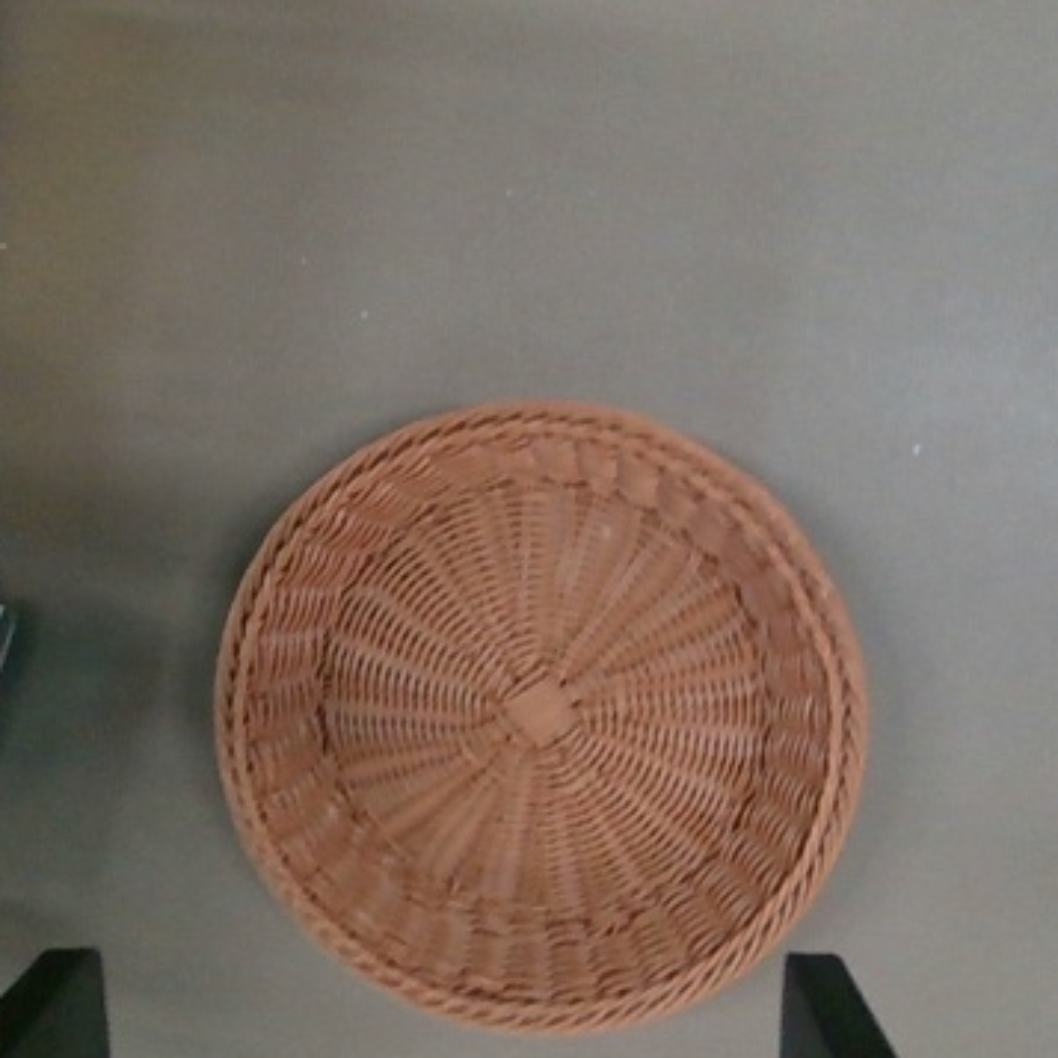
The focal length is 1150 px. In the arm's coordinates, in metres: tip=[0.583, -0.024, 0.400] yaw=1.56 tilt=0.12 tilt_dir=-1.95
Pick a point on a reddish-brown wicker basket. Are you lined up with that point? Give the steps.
Reddish-brown wicker basket: pixel (540, 691)
Spot straight below the gripper: (598, 612)
Error right in the picture ≈ -0.029 m
Error up in the picture ≈ -0.038 m
Picture right, in the arm's axes = (cos(yaw), sin(yaw)) = (cos(1.56), sin(1.56)) = (0.011, 1.000)
Picture up, in the arm's axes = (-sin(yaw), cos(yaw)) = (-1.000, 0.011)
Move = error right × picture right + error up × picture up = -0.029 × (0.011, 1.000) + (-0.038) × (-1.000, 0.011) = (0.038, -0.029) m
Goal = tip + move = (0.583, -0.024) + (0.038, -0.029) = (0.621, -0.053) m
Distance to move = √(0.038² + (-0.029)²) = 0.048 m
Lined up (within 0.02 m)? 0.048 ≥ 0.02, so no
